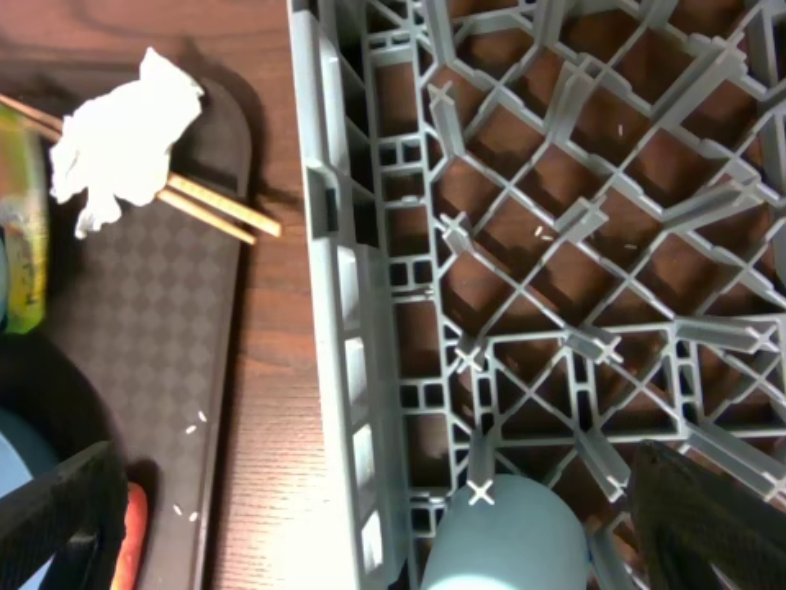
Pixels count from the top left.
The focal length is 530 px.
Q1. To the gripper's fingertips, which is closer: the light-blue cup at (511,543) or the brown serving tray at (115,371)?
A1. the light-blue cup

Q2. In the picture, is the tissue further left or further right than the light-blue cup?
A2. left

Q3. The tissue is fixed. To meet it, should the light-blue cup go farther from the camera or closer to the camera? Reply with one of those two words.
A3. farther

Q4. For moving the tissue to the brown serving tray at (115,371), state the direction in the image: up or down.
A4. down

